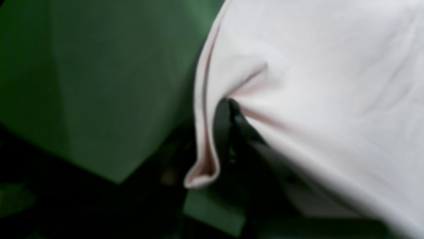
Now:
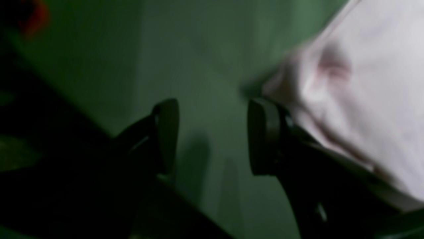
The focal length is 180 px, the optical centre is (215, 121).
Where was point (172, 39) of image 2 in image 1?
[93, 60]
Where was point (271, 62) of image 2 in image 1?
[184, 60]
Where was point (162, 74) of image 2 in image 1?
[92, 92]
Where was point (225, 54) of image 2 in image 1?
[142, 63]
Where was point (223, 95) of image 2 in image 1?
[148, 97]
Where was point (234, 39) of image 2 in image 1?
[148, 48]
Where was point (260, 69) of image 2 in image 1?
[176, 68]
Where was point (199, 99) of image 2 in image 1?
[128, 105]
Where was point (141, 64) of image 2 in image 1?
[72, 87]
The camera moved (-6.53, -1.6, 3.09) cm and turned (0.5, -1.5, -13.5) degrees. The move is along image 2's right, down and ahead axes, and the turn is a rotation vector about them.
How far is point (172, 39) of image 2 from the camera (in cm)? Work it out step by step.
In image 1: (93, 60)
Lens distortion: small
Without the rotation = (93, 60) rotated by (-0.5, 1.5, 13.5) degrees = (117, 37)
Parallax in x = 117 - 172 = -55 px
Pixels from centre = 117 - 215 = -98 px
Depth = (focal length * move right - pixels from centre * move ahead) / parallax = (180 * (-6.53) - (-98) * 3.09) / (-55) = (-1175.4 - (-302.82)) / (-55) = -872.58 / (-55) = 15.9 cm
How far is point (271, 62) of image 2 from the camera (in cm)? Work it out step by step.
In image 1: (184, 60)
Lens distortion: small
Without the rotation = (184, 60) rotated by (-0.5, 1.5, 13.5) degrees = (204, 57)
Parallax in x = 204 - 271 = -67 px
Pixels from centre = 204 - 215 = -11 px
Depth = (focal length * move right - pixels from centre * move ahead) / parallax = (180 * (-6.53) - (-11) * 3.09) / (-67) = (-1175.4 - (-33.99)) / (-67) = -1141.41 / (-67) = 17.0 cm
